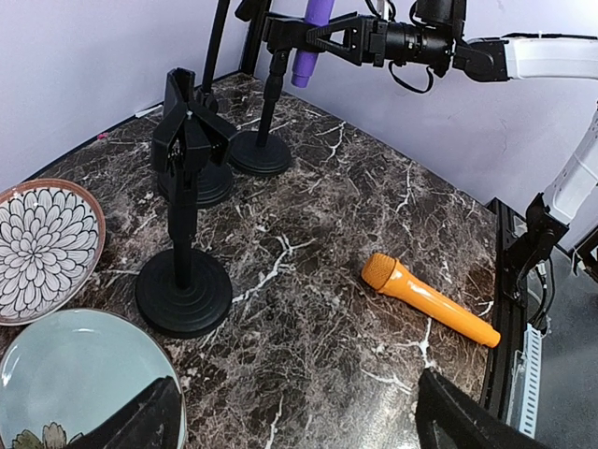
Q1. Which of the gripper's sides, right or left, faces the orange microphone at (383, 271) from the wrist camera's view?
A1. right

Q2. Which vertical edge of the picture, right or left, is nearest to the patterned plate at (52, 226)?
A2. left

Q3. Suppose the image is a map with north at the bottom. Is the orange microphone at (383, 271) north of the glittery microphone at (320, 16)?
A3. yes

